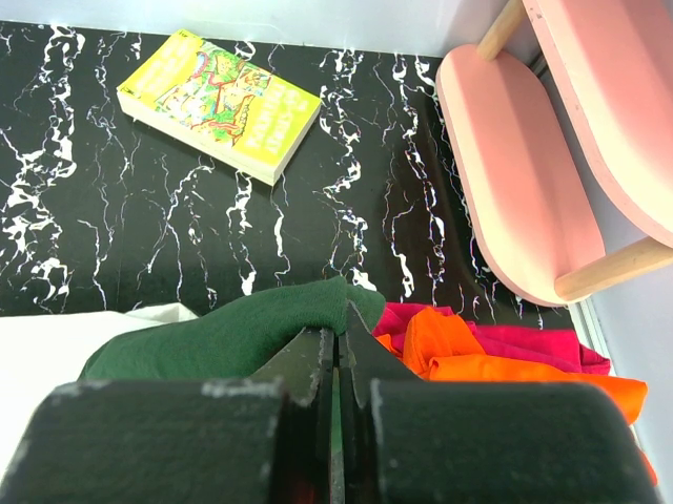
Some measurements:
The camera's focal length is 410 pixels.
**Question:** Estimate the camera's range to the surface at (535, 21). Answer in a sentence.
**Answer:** Looking through the camera, the surface at (535, 21) is about 395 millimeters away.

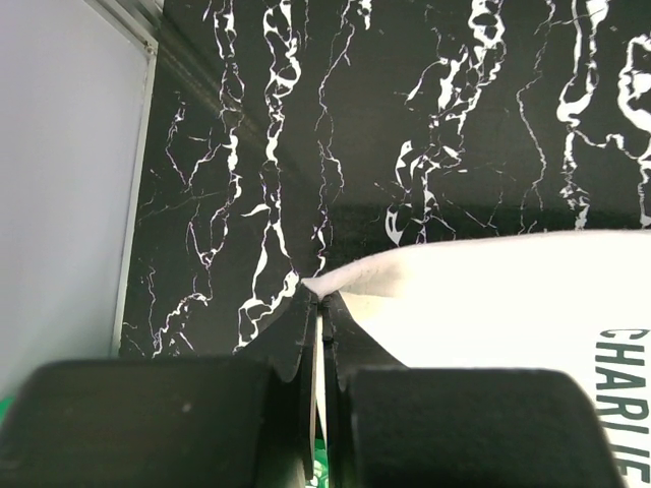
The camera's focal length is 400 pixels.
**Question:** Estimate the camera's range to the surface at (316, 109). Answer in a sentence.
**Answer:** Looking through the camera, the surface at (316, 109) is about 312 millimeters away.

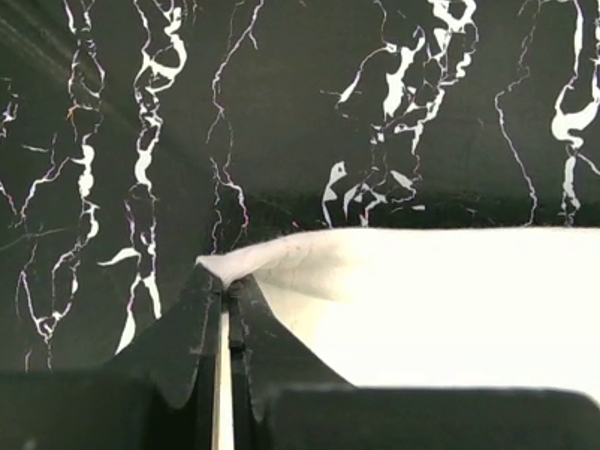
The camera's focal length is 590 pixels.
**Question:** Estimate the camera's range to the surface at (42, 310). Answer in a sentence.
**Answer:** Looking through the camera, the surface at (42, 310) is about 307 millimeters away.

